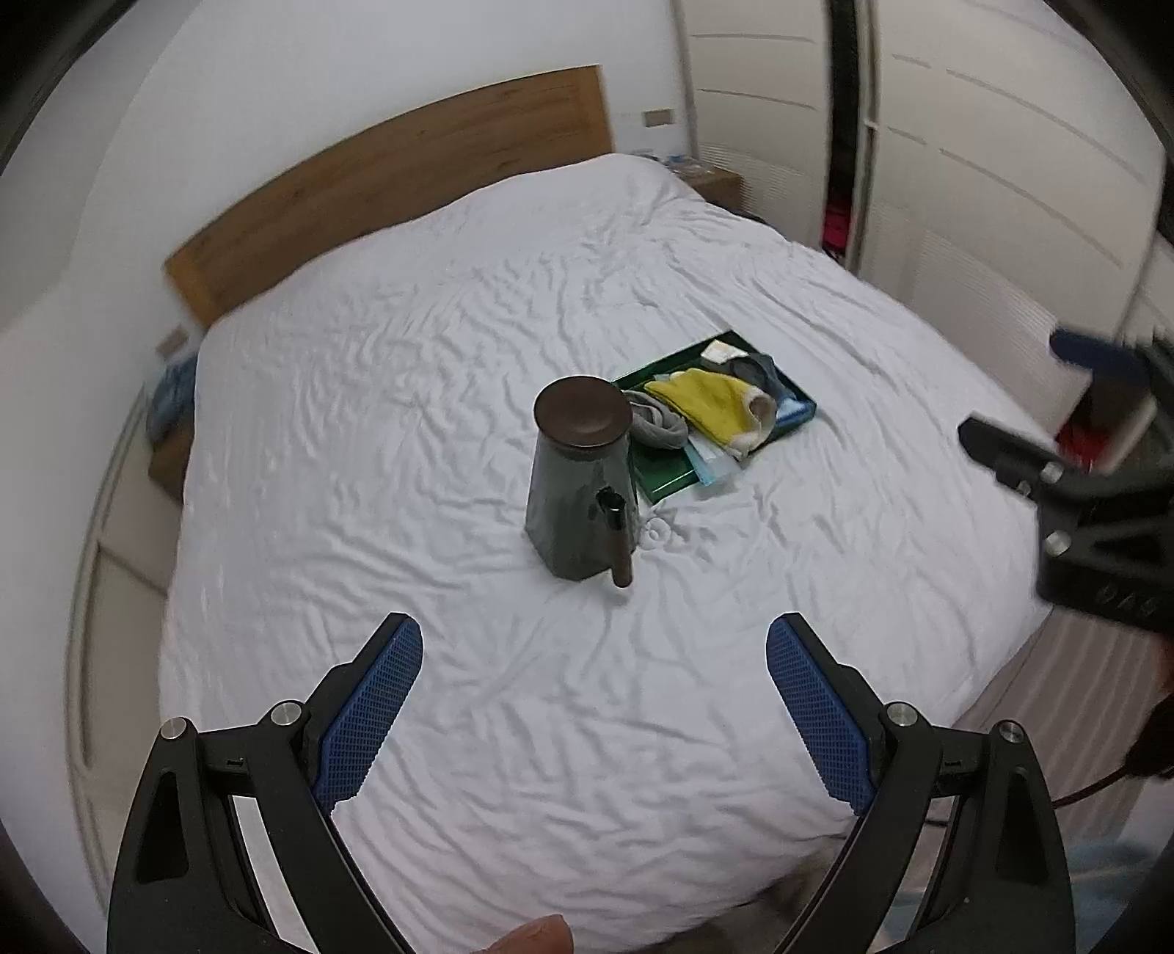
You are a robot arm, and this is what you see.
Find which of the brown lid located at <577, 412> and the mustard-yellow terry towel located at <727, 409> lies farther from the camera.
The mustard-yellow terry towel.
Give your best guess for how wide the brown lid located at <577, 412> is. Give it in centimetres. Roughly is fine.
9 centimetres.
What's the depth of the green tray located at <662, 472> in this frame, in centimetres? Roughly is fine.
59 centimetres.
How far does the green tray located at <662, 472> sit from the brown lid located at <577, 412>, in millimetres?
227 millimetres.
